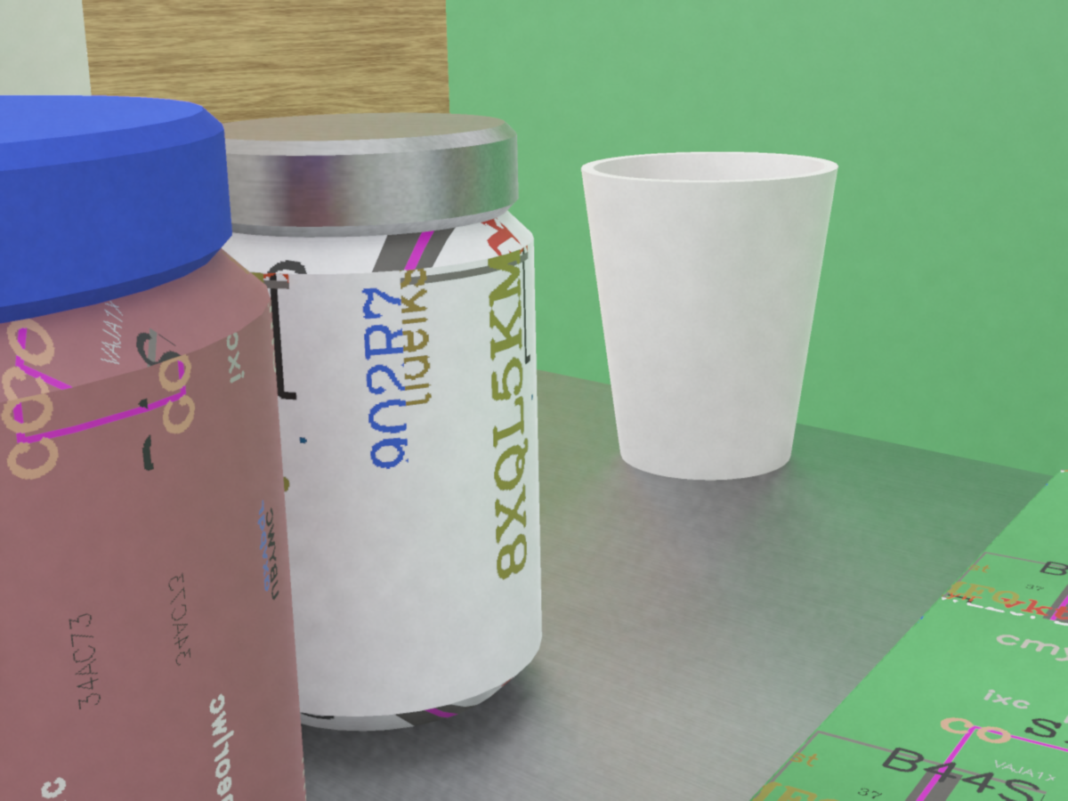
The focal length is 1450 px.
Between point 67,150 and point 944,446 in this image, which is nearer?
point 67,150

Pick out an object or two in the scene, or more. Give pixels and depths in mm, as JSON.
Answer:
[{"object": "cup", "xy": [707, 303], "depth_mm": 360}]

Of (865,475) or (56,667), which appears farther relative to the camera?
(865,475)

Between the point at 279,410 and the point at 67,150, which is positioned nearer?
the point at 67,150

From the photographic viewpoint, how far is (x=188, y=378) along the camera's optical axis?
133 mm

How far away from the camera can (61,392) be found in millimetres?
121

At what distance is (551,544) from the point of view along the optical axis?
33.7 centimetres

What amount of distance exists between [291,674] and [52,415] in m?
0.052

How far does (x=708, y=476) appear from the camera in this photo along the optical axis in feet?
1.242

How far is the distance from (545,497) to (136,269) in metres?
0.244

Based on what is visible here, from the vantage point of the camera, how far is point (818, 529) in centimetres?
34.3

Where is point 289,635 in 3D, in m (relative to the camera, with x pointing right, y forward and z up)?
(-0.027, 0.162, -0.026)

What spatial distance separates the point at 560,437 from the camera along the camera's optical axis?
0.418m

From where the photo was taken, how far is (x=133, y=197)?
12.9cm

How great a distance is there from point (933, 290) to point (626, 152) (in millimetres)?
215

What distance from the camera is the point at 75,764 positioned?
5.06 inches

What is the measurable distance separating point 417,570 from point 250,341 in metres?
0.103

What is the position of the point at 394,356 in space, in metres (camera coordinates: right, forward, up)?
(-0.022, 0.231, 0.007)
